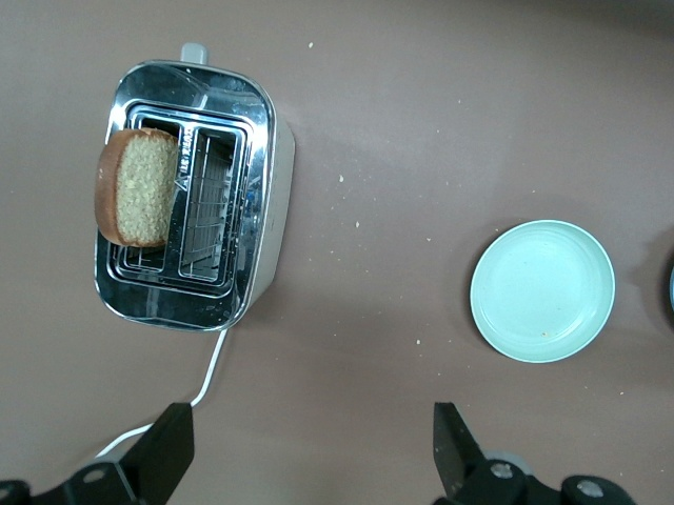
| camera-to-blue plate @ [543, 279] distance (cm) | 56.6 |
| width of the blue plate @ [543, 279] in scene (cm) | 19.5 |
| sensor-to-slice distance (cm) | 34.8 |
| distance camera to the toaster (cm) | 38.5 |
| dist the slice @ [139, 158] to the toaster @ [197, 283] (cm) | 12.2 |
